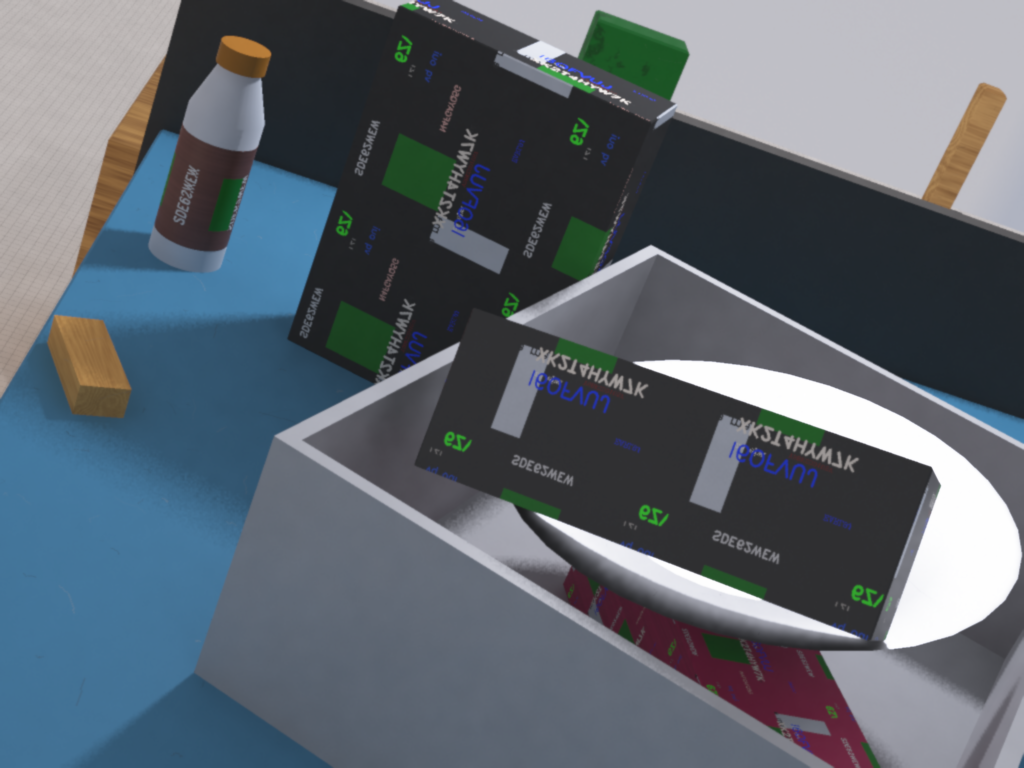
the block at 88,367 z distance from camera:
84 cm
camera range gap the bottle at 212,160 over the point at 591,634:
38 cm
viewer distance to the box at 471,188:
91 cm
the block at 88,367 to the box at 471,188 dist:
23 cm
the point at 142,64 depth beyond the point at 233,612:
322 cm
